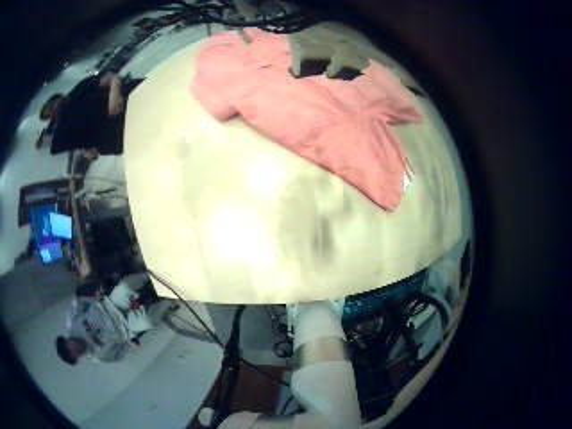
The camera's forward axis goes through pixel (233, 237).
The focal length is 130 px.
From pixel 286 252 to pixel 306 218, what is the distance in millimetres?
64

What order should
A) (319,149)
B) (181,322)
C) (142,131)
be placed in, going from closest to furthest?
(319,149) < (142,131) < (181,322)

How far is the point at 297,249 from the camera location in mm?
208

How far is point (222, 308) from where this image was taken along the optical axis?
21.02 inches

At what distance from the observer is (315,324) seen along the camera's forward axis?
17.6cm

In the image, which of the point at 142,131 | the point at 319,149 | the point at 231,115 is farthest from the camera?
the point at 142,131

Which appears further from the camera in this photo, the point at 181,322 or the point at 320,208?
the point at 181,322

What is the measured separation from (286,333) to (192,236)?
36.3cm

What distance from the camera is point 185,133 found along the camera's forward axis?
8.71 inches

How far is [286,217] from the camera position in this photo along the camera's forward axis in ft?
0.664

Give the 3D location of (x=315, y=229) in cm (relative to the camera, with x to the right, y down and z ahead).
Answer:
(12.9, -1.3, 19.2)

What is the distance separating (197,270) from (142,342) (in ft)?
7.285

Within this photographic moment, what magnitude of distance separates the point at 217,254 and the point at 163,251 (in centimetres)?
15.0

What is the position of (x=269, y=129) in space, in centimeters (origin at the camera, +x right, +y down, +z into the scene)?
(5.3, -16.5, 16.5)

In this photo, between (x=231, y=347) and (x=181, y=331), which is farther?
(x=181, y=331)

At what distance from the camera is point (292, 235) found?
0.675ft

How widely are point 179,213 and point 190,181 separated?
7.0 cm

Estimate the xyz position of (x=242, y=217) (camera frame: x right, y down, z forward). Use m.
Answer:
(0.014, -0.035, 0.226)

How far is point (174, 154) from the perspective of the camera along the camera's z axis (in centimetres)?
24.0

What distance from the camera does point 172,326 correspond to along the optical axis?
1757mm

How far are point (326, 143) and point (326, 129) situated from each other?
28 mm

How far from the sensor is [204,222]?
0.252m

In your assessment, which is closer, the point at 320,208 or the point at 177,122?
the point at 320,208
